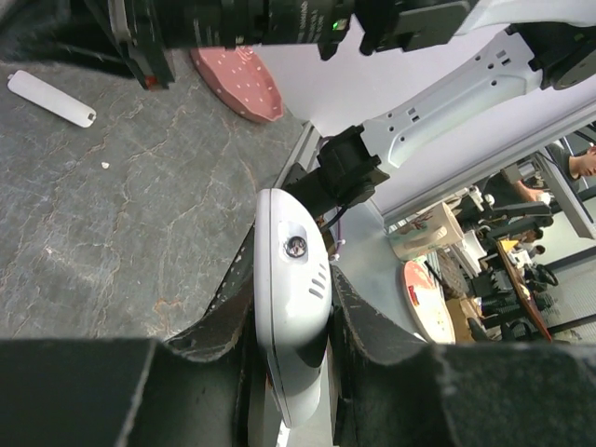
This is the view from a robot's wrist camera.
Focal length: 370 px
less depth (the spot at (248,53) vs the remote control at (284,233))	the remote control at (284,233)
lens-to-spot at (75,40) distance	207 mm
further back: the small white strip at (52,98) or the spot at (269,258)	the small white strip at (52,98)
